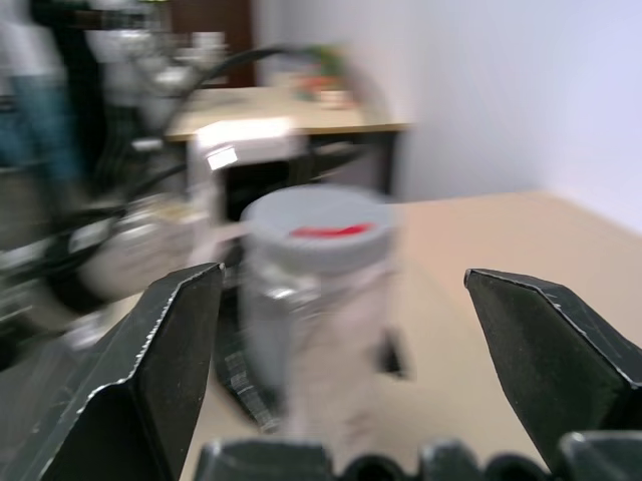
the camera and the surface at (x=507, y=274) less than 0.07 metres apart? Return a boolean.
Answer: false
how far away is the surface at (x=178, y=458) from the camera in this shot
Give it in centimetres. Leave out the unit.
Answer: 6.9
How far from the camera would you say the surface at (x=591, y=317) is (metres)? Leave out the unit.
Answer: 0.068
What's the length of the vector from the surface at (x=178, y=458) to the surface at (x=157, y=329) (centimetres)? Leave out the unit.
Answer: 2.5
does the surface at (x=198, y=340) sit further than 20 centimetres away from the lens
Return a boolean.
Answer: false
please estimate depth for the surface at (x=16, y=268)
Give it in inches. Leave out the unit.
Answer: 10.4
